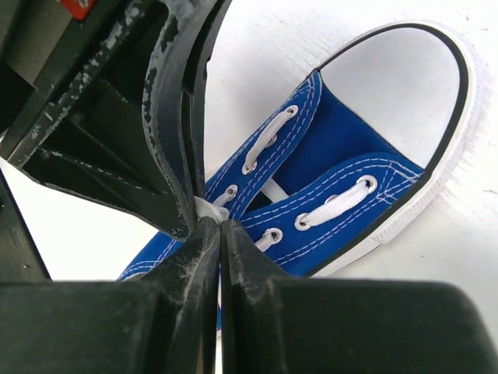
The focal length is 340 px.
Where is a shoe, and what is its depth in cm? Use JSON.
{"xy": [339, 171], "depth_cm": 15.3}
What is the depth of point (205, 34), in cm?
10.4
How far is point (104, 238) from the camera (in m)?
0.288
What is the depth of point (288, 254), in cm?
16.3
